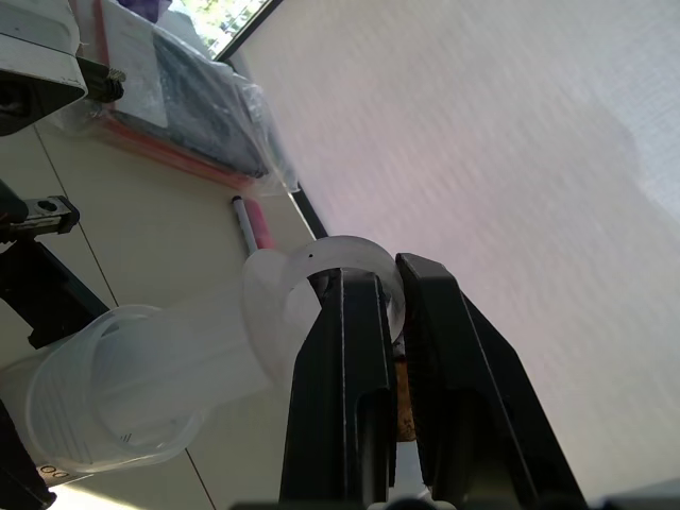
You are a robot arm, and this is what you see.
the round plunger disc depth value: 9.6 cm
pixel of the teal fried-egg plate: Not visible
lens-to-point (x=49, y=165) distance: 36.7 cm
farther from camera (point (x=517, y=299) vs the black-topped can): Not found
far object point (x=207, y=111) vs point (x=553, y=223): Point (x=553, y=223)
